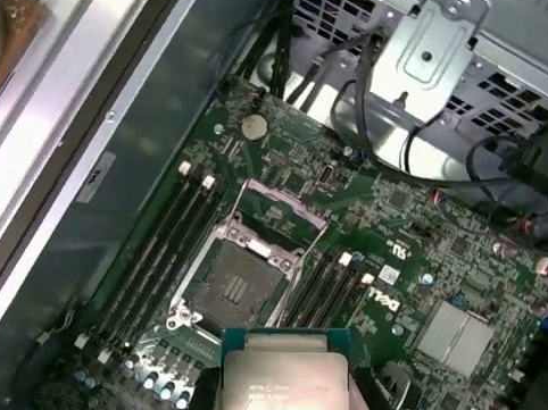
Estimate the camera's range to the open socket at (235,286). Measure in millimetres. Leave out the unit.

341

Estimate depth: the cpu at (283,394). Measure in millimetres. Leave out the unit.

152

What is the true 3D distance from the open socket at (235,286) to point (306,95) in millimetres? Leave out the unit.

162

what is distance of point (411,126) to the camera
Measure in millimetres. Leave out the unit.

367

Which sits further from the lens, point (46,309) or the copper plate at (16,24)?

copper plate at (16,24)

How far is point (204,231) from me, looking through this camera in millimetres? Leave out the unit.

343

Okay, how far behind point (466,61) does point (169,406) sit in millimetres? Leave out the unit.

61

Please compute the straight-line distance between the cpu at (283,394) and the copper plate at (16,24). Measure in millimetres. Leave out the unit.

371

